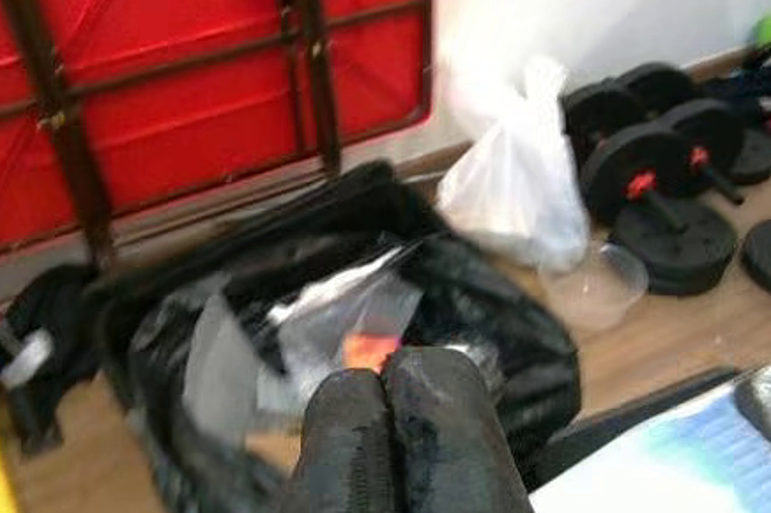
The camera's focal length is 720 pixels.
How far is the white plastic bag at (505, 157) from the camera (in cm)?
124.4
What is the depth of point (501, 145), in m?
1.232
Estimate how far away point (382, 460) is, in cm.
7.6
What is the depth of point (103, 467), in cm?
103.8
